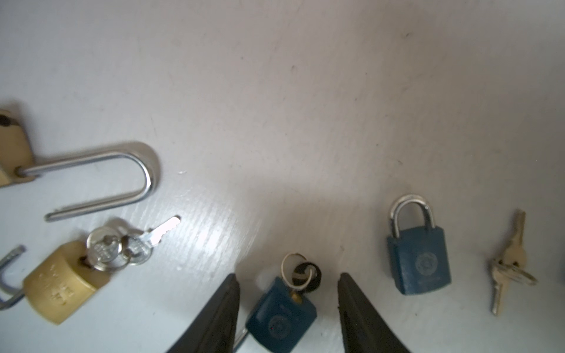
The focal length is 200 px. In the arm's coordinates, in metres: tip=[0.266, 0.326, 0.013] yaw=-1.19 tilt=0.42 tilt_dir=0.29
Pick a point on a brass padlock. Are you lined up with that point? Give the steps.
Brass padlock: pixel (61, 283)
Spot straight below the gripper: (287, 284)
Gap right in the image ≈ -0.097 m
Gap up in the image ≈ 0.007 m
Image right, in the arm's axes = (cos(yaw), sin(yaw)) = (cos(-1.19), sin(-1.19)) = (0.372, -0.928)
Image up, in the arm's axes = (-sin(yaw), cos(yaw)) = (0.928, 0.372)
Move = gap right × image right + gap up × image up = -0.097 × (0.372, -0.928) + 0.007 × (0.928, 0.372) = (-0.030, 0.093) m
Goal = tip + move = (0.266, 0.326) + (-0.030, 0.093) = (0.236, 0.419) m
Distance to move = √((-0.030)² + 0.093²) = 0.098 m
Lined up (within 0.02 m)? 0.098 ≥ 0.02, so no
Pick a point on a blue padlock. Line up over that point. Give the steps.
Blue padlock: pixel (283, 314)
Spot straight below the gripper: (287, 284)
Gap right in the image ≈ -0.002 m
Gap up in the image ≈ -0.009 m
Image right, in the arm's axes = (cos(yaw), sin(yaw)) = (cos(-1.19), sin(-1.19)) = (0.372, -0.928)
Image up, in the arm's axes = (-sin(yaw), cos(yaw)) = (0.928, 0.372)
Move = gap right × image right + gap up × image up = -0.002 × (0.372, -0.928) + (-0.009) × (0.928, 0.372) = (-0.009, -0.001) m
Goal = tip + move = (0.266, 0.326) + (-0.009, -0.001) = (0.257, 0.325) m
Distance to move = √((-0.009)² + (-0.001)²) = 0.009 m
Lined up to begin with (within 0.02 m)? 0.009 < 0.02, so yes
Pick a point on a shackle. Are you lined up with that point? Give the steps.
Shackle: pixel (409, 199)
Spot straight below the gripper: (287, 284)
Gap right in the image ≈ 0.058 m
Gap up in the image ≈ 0.038 m
Image right, in the arm's axes = (cos(yaw), sin(yaw)) = (cos(-1.19), sin(-1.19)) = (0.372, -0.928)
Image up, in the arm's axes = (-sin(yaw), cos(yaw)) = (0.928, 0.372)
Move = gap right × image right + gap up × image up = 0.058 × (0.372, -0.928) + 0.038 × (0.928, 0.372) = (0.057, -0.040) m
Goal = tip + move = (0.266, 0.326) + (0.057, -0.040) = (0.323, 0.286) m
Distance to move = √(0.057² + (-0.040)²) = 0.070 m
Lined up (within 0.02 m)? 0.070 ≥ 0.02, so no
